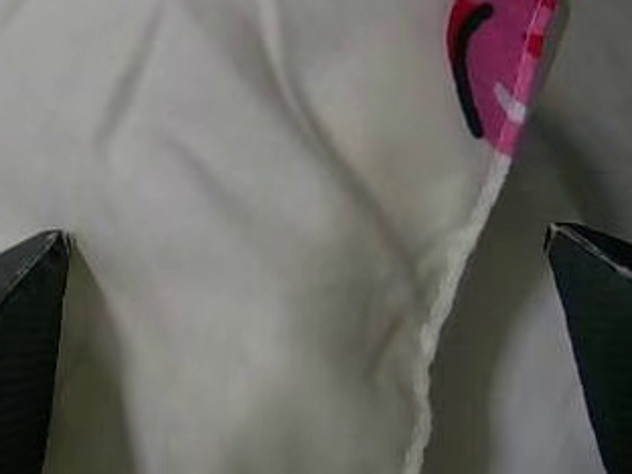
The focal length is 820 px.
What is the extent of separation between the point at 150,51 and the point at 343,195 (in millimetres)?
37

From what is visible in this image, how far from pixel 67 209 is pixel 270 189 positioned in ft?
0.10

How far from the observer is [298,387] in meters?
0.11

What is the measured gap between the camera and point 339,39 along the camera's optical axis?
0.14 metres

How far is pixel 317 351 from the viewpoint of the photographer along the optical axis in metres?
0.11

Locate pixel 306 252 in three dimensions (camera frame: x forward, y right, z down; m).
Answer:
(0.115, -0.002, 0.002)

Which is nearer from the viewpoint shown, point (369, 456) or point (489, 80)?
point (369, 456)

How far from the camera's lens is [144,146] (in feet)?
0.39

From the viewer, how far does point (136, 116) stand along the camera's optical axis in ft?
0.40

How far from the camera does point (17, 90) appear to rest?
0.407 ft

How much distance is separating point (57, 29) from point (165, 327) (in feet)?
0.17

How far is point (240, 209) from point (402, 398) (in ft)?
0.11

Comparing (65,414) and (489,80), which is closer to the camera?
(65,414)

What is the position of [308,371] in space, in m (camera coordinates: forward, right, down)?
(0.112, -0.001, 0.017)

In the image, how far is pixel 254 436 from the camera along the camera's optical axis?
108mm

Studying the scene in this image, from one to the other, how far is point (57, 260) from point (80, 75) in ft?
0.11

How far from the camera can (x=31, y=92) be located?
12.4cm

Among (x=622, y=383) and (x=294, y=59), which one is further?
(x=294, y=59)

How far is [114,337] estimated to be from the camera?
111mm

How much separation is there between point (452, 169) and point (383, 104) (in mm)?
15

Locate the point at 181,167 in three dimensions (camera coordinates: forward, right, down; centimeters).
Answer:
(11.8, -2.0, -1.0)
